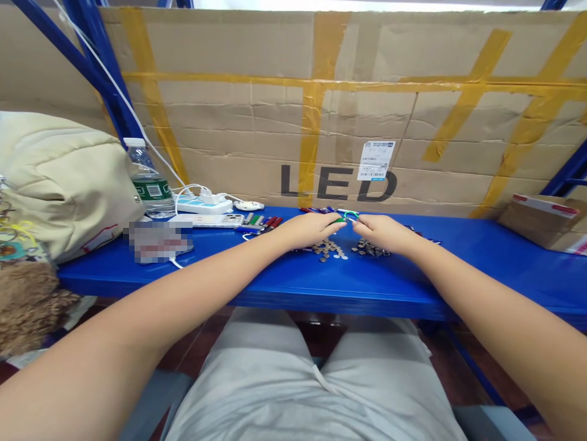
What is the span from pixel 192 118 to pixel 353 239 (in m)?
0.54

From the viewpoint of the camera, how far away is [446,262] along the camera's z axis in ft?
0.80

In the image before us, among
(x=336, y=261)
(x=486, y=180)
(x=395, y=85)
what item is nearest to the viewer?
(x=336, y=261)

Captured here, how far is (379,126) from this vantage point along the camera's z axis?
17.79 inches

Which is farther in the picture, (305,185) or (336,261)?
(305,185)

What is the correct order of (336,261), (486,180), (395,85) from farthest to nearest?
1. (486,180)
2. (395,85)
3. (336,261)

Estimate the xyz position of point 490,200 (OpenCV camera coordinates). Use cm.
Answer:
(57.7, -7.9, 54.0)

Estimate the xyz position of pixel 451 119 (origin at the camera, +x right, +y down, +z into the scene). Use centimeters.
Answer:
(35.5, -30.1, 41.9)

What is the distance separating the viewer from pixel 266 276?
287mm

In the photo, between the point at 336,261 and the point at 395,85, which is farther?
the point at 395,85

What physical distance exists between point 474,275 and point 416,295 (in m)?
0.10

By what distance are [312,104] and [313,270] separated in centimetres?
47.4

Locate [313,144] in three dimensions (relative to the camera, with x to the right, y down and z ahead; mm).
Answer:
(51, -258, 497)

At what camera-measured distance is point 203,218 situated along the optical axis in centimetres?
45.3

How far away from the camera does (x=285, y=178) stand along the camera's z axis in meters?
0.56

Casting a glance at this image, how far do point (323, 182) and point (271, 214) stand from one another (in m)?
0.20

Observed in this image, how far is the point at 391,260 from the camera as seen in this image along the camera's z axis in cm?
34.7

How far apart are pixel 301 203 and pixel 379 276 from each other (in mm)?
373

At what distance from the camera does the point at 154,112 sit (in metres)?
0.49

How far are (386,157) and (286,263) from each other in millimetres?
437

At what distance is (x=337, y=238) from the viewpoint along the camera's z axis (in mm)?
394

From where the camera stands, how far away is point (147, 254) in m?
0.34

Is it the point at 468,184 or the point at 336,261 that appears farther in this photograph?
the point at 468,184
